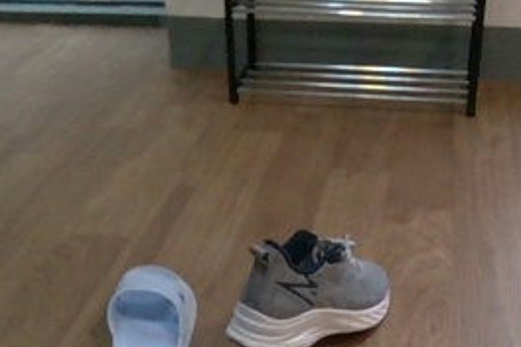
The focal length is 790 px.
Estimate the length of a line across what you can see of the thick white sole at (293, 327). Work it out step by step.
True size ≈ 18.1 cm
Endpoints: (227, 332), (379, 322)
Size in the image = sqrt((379 - 227)^2 + (332 - 322)^2) = 152 px
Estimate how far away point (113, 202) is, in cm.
125.4
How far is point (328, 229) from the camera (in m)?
1.171
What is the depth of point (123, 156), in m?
1.405
